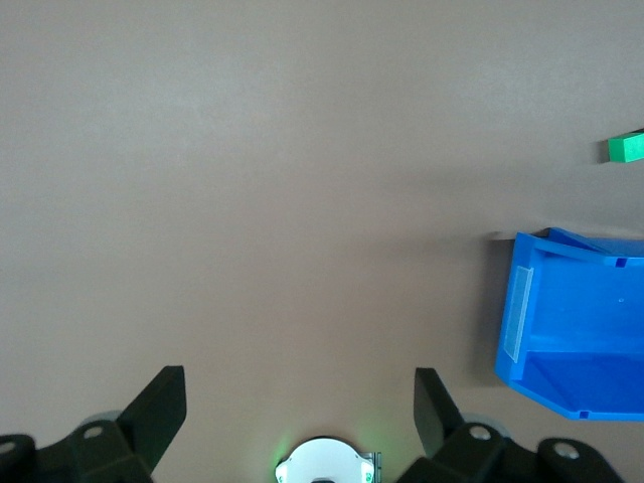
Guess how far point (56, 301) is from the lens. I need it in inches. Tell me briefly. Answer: The estimated depth of point (56, 301) from the camera is 26.1 inches.
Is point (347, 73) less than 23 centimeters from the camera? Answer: no
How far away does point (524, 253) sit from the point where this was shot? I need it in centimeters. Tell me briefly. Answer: From the viewpoint of this photo, point (524, 253) is 57.7 centimeters away.
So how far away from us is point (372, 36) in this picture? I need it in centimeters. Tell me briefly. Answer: The estimated depth of point (372, 36) from the camera is 54.8 centimeters.
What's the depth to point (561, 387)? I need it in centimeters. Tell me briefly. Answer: In camera coordinates, point (561, 387) has a depth of 59.4 centimeters.
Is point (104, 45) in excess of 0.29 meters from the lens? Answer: yes
